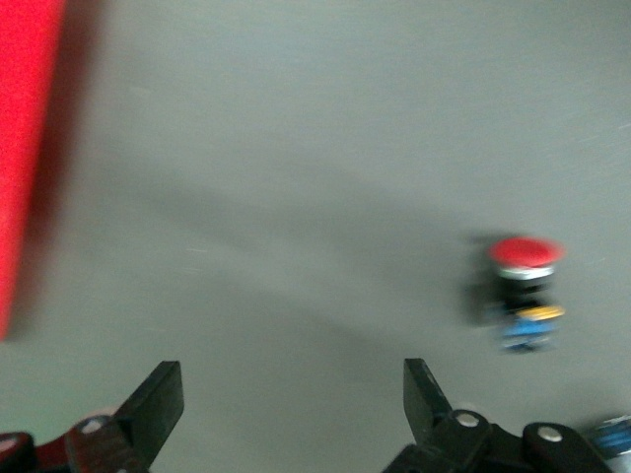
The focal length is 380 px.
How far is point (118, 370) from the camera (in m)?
0.339
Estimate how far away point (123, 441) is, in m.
0.098
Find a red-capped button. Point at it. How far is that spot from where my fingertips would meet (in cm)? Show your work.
Where the fingertips would meet: at (294, 385), depth ~ 16.4 cm
Red-capped button: at (523, 251), depth ~ 26.2 cm
Ahead = object depth - fingertip depth = 26.2 - 16.4 = 9.8 cm
Right of the fingertips ~ 15.1 cm
Down from the fingertips ~ -5.5 cm
Total distance = sqrt(ahead**2 + right**2 + down**2) = sqrt(9.8**2 + 15.1**2 + (-5.5)**2) = 18.8 cm
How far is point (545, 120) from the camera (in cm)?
24.8
